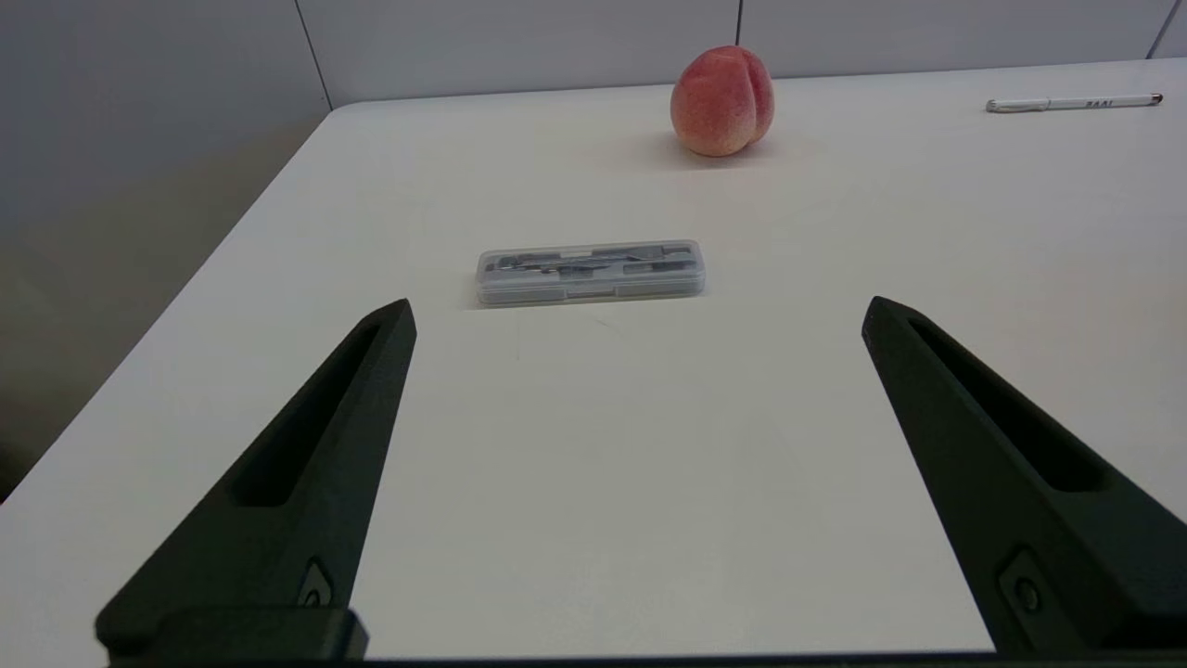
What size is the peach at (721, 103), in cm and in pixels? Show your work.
Actual span ≈ 7.4 cm
Opposite edges: (721, 46), (721, 155)
Span in the image = 155 − 46 = 109 px
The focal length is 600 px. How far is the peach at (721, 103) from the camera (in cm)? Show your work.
Depth = focal length × actual span / span in the image = 600 × 7.4 / 109 = 40.7 cm
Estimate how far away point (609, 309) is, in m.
0.33
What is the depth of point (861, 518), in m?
0.22
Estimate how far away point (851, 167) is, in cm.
43.8
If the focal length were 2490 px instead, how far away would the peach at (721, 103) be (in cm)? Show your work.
Depth = focal length × actual span / span in the image = 2490 × 7.4 / 109 = 169.0 cm
